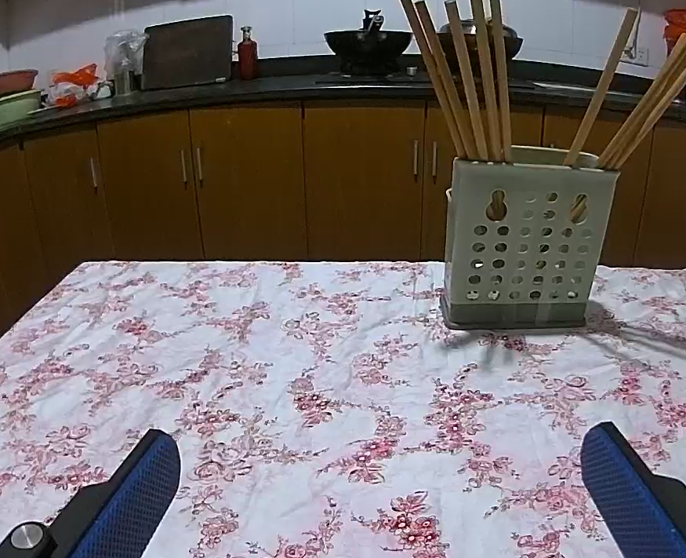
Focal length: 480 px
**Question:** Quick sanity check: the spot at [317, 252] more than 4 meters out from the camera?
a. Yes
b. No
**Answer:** b. No

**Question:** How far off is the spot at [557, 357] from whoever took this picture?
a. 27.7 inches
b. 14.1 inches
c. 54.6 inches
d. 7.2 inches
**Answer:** b. 14.1 inches

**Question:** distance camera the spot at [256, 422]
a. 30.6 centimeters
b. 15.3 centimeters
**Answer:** a. 30.6 centimeters

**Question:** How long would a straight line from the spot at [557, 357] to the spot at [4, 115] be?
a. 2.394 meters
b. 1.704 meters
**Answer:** a. 2.394 meters

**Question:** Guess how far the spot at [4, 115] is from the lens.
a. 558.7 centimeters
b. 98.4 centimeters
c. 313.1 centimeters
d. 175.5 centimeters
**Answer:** d. 175.5 centimeters

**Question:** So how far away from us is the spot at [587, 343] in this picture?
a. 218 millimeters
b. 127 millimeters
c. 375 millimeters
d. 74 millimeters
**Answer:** c. 375 millimeters

